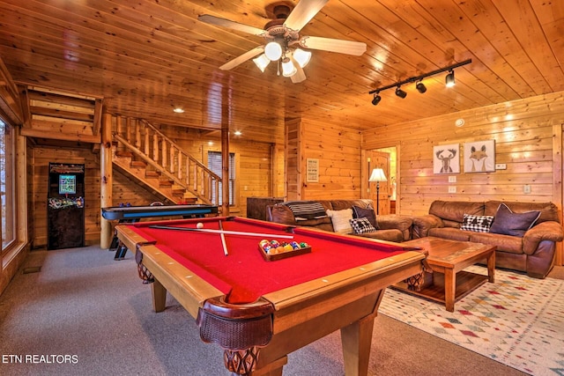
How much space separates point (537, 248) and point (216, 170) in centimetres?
662

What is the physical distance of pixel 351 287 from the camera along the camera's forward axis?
43.0 inches

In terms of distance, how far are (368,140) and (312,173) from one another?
5.93 ft

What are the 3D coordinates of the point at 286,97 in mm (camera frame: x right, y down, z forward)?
(72, -1350, 4156)

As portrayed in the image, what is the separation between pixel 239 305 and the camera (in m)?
0.83

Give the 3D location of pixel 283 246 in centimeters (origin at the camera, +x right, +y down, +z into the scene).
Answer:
(1, 32, 155)

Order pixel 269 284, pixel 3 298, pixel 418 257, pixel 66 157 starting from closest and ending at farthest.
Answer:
pixel 269 284, pixel 418 257, pixel 3 298, pixel 66 157

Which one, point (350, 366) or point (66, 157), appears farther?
point (66, 157)

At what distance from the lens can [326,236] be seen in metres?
1.98

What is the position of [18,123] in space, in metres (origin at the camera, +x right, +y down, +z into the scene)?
(-3.67, -0.90, 3.90)

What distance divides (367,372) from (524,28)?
296 cm

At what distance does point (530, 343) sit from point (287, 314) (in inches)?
84.7

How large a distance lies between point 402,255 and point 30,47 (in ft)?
11.9

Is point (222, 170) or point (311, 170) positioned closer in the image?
point (311, 170)

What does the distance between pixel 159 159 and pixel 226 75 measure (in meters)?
3.88

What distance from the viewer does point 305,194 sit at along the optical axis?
5273 millimetres

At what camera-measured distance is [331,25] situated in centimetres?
229

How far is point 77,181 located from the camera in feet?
16.4

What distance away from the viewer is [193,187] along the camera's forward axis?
21.0 ft

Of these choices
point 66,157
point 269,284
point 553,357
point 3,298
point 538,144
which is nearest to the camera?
point 269,284

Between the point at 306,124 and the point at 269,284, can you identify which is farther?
the point at 306,124

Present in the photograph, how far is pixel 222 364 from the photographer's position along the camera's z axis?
175cm

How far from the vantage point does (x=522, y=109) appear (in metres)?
4.25
